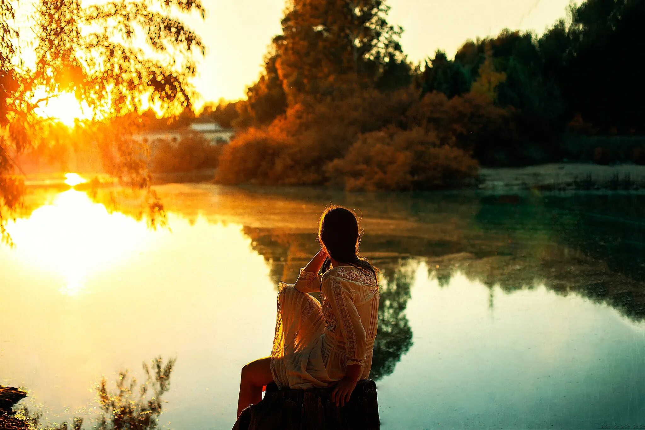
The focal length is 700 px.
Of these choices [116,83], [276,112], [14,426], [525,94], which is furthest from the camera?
[276,112]

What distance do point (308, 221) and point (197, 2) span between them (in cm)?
924

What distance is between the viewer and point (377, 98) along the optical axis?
28.2 meters

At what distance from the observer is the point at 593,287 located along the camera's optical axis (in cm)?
788

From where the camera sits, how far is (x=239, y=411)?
308cm

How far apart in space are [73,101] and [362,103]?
23416 millimetres

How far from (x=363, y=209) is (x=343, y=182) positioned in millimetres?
8207

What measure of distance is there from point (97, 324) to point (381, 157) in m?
17.2

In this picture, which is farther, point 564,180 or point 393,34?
point 393,34

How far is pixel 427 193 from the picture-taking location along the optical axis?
2098 centimetres

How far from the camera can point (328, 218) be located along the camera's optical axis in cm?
295

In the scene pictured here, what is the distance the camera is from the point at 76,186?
27188 mm

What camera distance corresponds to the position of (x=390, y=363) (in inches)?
208

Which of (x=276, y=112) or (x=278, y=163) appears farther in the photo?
(x=276, y=112)

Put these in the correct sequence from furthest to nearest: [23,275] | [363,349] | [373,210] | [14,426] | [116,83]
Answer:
[373,210] > [23,275] > [116,83] > [14,426] > [363,349]

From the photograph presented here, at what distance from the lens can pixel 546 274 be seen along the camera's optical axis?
28.3ft

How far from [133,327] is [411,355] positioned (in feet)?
8.36

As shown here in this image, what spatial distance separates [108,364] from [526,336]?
3.41 meters

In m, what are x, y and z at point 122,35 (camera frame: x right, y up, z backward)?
(-1.53, 1.37, -5.37)

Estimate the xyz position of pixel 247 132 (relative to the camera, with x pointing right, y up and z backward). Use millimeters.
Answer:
(-3881, 4245, -36188)

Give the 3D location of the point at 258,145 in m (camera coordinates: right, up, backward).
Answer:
(-2.55, 2.77, -28.11)

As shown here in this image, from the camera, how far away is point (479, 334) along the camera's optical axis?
19.9 ft

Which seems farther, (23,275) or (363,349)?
(23,275)
